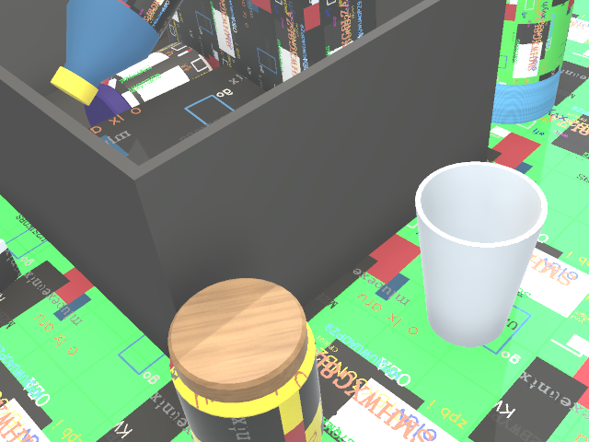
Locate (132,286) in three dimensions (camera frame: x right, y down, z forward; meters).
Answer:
(-0.100, 0.040, 0.427)

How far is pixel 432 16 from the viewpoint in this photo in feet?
1.394

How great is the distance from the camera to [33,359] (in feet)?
1.522

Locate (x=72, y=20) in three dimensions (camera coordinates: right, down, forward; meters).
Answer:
(-0.151, -0.136, 0.472)

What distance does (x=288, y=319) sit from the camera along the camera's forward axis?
0.344 meters

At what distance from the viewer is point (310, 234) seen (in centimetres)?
44.1

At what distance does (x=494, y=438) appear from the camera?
0.393m

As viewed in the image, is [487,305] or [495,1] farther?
[495,1]

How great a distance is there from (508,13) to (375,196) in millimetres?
193

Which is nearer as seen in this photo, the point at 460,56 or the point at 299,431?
the point at 299,431

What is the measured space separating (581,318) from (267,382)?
0.772 ft

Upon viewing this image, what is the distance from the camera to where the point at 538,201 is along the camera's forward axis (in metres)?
0.390

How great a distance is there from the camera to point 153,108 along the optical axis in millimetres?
512

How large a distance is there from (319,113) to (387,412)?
0.590 ft

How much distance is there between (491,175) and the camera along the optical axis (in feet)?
1.361

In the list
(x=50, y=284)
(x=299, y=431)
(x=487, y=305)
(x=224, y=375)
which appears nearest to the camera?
(x=224, y=375)

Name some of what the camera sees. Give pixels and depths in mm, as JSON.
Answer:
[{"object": "cup", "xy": [476, 271], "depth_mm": 380}, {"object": "bottle", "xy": [109, 40], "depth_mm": 469}, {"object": "jar", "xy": [246, 365], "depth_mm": 327}]

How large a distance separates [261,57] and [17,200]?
0.226 metres
